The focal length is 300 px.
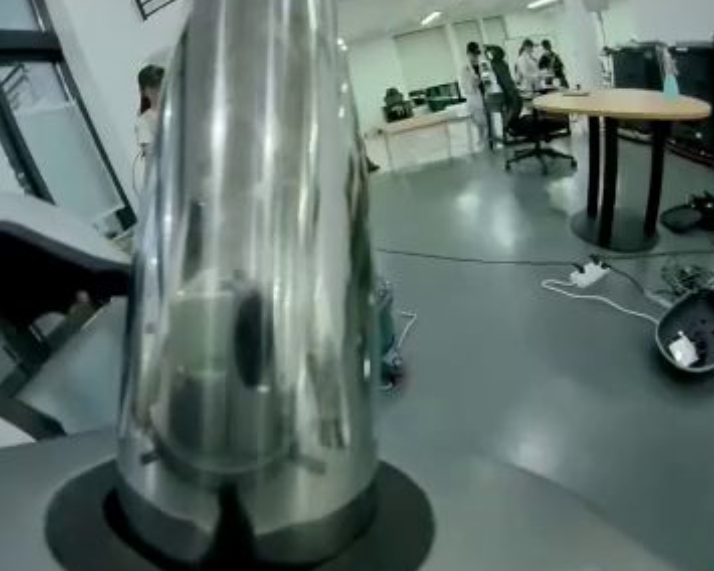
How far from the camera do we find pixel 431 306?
1581 mm

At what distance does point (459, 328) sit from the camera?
142.5cm

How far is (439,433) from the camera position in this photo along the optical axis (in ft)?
3.394

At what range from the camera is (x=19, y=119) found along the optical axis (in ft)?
4.113

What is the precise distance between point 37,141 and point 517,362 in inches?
143.21

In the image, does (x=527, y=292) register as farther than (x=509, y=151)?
No

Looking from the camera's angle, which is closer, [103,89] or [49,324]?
[49,324]

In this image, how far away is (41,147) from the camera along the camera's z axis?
1515 mm

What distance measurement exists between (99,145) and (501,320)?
3706 mm

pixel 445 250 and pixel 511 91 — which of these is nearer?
pixel 445 250

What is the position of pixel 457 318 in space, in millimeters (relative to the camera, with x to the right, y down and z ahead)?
(469, 154, 1480)

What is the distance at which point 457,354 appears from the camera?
4.287 ft

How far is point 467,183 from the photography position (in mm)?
2886

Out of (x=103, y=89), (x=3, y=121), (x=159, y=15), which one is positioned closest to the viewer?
(x=3, y=121)

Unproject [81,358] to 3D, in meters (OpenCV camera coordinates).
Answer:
(-1.873, 0.591, 1.545)

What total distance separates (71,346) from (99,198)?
62.77 inches

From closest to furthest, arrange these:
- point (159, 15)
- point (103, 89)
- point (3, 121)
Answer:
point (3, 121) < point (103, 89) < point (159, 15)

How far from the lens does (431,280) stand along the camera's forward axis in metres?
1.767

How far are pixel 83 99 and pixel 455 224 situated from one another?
12.083ft

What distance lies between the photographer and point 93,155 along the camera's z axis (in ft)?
7.036

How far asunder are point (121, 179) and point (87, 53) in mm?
1440

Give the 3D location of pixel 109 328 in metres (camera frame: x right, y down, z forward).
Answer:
(-1.884, 0.395, 1.850)

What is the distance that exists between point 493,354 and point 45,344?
9.500 feet
